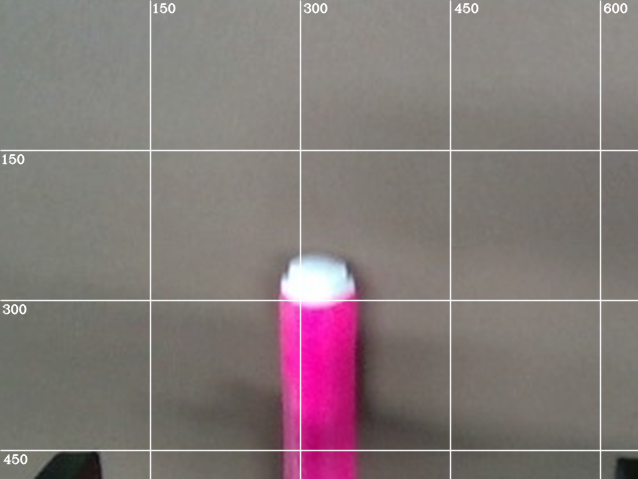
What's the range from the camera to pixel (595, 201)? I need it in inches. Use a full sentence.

The distance from the camera to pixel (595, 201) comes out to 7.1 in.

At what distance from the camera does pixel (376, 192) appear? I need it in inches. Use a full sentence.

The range from the camera to pixel (376, 192) is 7.4 in.

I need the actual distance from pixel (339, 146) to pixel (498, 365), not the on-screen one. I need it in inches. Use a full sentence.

In the real scene, pixel (339, 146) and pixel (498, 365) are separated by 2.3 in, point to point.

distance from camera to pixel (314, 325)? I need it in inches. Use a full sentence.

From the lens, pixel (314, 325) is about 7.3 in away.

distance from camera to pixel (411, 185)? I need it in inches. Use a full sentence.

The photo places pixel (411, 185) at a depth of 7.3 in.

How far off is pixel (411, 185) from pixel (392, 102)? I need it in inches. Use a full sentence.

A straight line from pixel (392, 102) to pixel (411, 185) would be 0.7 in long.

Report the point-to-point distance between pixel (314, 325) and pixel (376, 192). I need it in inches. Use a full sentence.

The straight-line distance between pixel (314, 325) and pixel (376, 192) is 1.2 in.

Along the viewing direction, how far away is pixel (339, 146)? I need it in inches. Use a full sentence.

The photo places pixel (339, 146) at a depth of 7.3 in.

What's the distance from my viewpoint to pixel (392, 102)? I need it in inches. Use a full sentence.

The distance from the camera to pixel (392, 102) is 7.1 in.

